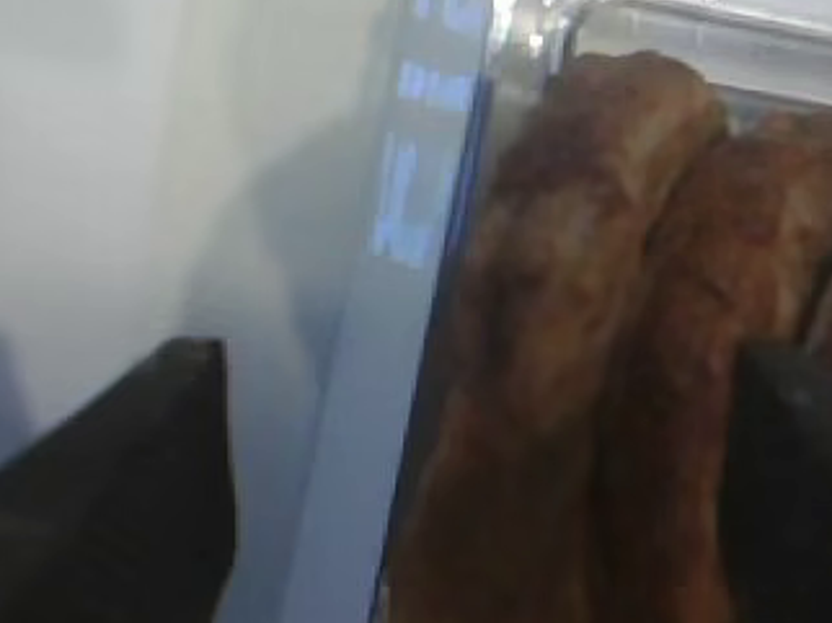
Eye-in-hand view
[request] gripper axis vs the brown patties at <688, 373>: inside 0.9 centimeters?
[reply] No
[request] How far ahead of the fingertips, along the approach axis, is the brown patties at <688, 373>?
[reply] 1.4 centimeters ahead.
